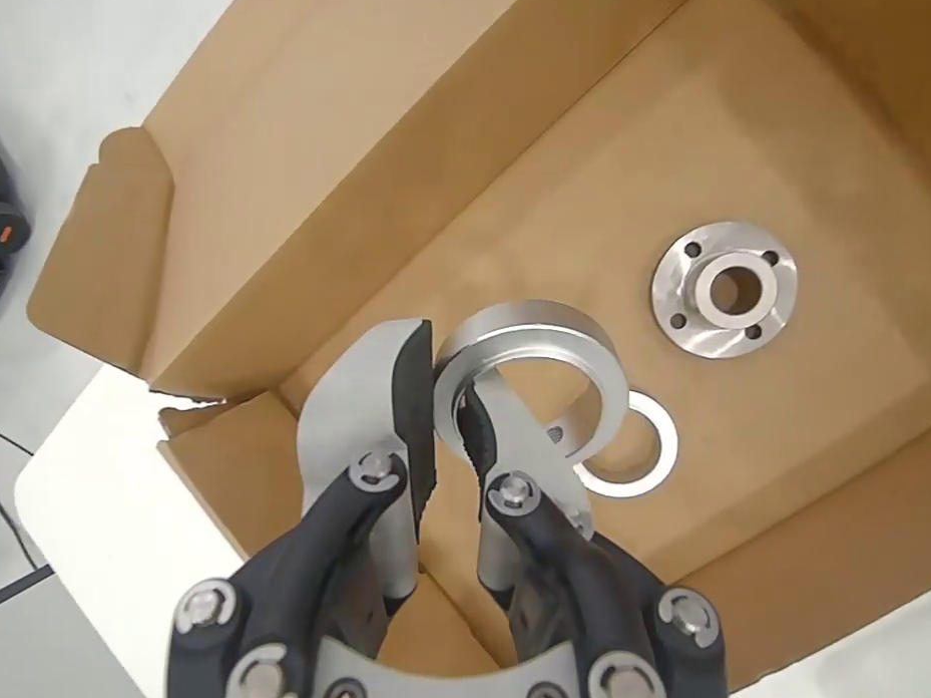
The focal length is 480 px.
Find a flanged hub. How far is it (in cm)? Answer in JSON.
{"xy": [685, 296], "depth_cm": 19.3}
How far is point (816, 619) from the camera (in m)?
0.164
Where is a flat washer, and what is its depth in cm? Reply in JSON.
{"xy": [666, 443], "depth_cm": 20.7}
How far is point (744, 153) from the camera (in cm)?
19.1
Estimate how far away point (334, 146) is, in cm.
18.4
